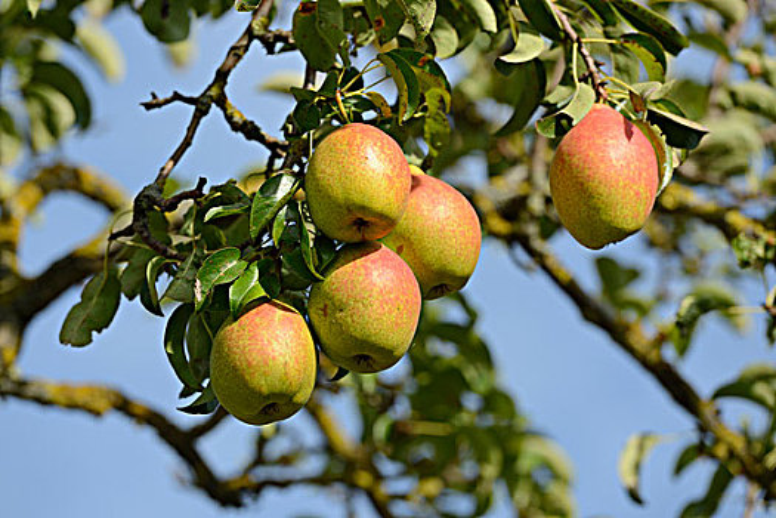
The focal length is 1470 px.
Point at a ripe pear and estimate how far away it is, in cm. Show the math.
Location: (603, 178)
Edge pixels: (596, 249), (609, 108)
Apparent size = sqrt((609 - 596)^2 + (249 - 108)^2) = 142 px
True size: about 8.5 cm
Depth = focal length * true size / apparent size = 1470 * 8.5 / 142 = 88.0 cm
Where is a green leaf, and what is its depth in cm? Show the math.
Location: (179, 345)
Edge pixels: (176, 308), (185, 385)
Apparent size = sqrt((185 - 176)^2 + (385 - 308)^2) = 78 px
True size: about 4.8 cm
Depth = focal length * true size / apparent size = 1470 * 4.8 / 78 = 90.5 cm
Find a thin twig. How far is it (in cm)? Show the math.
Location: (167, 101)
Edge pixels: (141, 104), (197, 98)
Apparent size = sqrt((197 - 141)^2 + (104 - 98)^2) = 56 px
True size: about 3.8 cm
Depth = focal length * true size / apparent size = 1470 * 3.8 / 56 = 99.8 cm
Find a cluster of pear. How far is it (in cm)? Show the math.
Location: (355, 277)
Edge pixels: (243, 419), (429, 176)
Apparent size = sqrt((429 - 243)^2 + (419 - 176)^2) = 306 px
True size: about 17.5 cm
Depth = focal length * true size / apparent size = 1470 * 17.5 / 306 = 84.1 cm
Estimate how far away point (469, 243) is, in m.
0.908
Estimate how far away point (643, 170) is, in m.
0.893
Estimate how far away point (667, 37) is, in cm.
101.7
